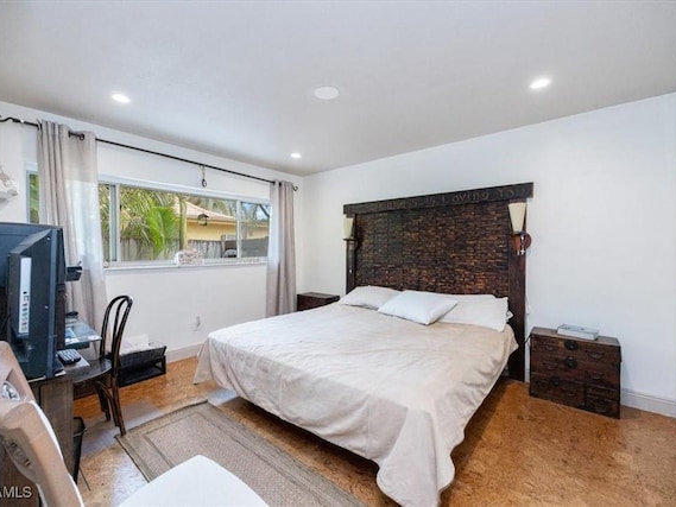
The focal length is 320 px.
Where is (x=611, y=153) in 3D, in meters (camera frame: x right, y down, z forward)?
(2.21, -0.81, 2.63)

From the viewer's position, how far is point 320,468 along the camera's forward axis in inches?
71.6

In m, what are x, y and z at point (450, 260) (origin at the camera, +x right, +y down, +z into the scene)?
(1.20, 0.08, 3.42)

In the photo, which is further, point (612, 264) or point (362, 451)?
point (612, 264)

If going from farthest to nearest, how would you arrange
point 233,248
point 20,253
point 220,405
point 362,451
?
point 233,248
point 220,405
point 362,451
point 20,253

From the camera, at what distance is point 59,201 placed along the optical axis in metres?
2.54

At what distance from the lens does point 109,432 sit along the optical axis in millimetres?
2119

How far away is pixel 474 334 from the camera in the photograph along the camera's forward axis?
2563mm

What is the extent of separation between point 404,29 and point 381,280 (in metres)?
2.77

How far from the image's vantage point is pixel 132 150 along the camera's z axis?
10.2ft

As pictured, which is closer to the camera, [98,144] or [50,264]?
[50,264]

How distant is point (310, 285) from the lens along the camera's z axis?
485 centimetres

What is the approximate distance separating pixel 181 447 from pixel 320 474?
91cm

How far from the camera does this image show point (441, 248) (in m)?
3.48

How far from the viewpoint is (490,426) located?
2.26 meters

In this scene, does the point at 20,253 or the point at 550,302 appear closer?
the point at 20,253

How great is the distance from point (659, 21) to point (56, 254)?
3.13 meters

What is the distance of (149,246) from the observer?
3.40 meters

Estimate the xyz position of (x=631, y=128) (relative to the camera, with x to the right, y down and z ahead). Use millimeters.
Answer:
(2294, -977, 2546)

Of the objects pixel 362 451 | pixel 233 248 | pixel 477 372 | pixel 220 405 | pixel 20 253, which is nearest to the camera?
pixel 20 253

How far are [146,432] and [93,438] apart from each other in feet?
1.08

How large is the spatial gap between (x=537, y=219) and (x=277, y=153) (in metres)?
2.80

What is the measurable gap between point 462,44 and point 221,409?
2.93 meters
